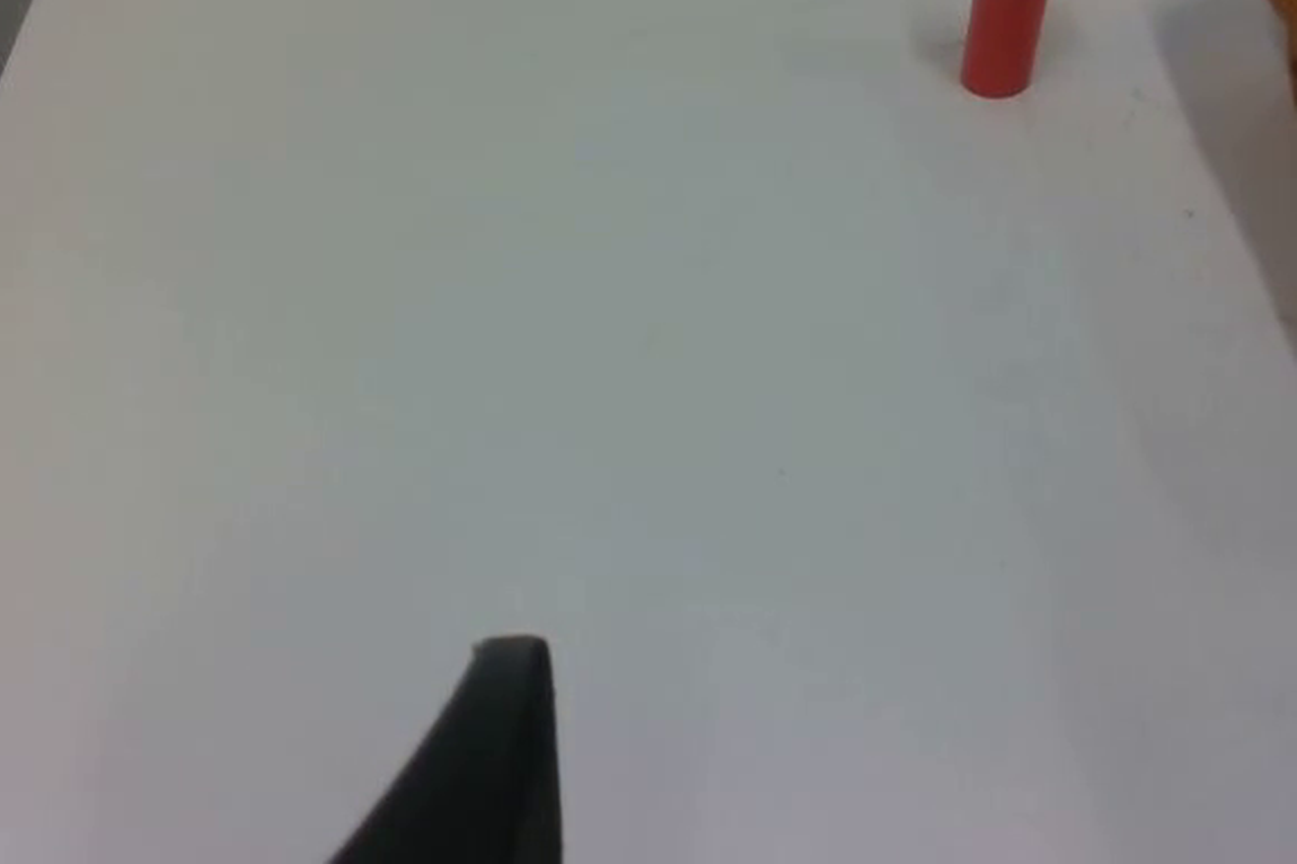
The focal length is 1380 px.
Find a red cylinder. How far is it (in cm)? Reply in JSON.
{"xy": [1004, 19], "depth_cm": 57.2}
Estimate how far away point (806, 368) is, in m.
0.507
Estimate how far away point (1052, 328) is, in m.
0.512
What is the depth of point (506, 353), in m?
0.524
